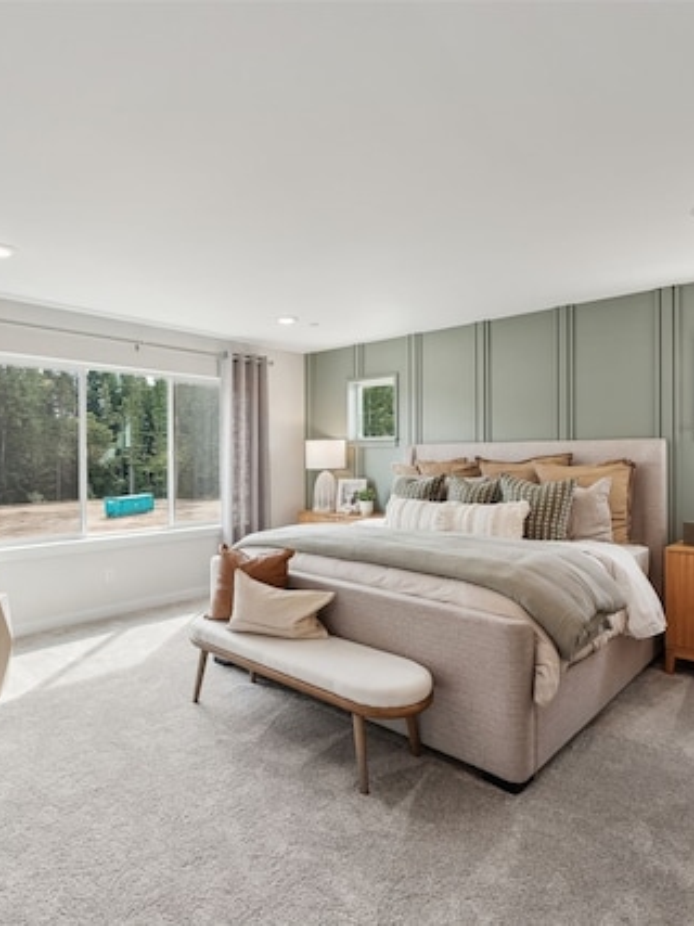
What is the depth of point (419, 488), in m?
4.22
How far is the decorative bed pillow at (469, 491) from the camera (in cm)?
391.4
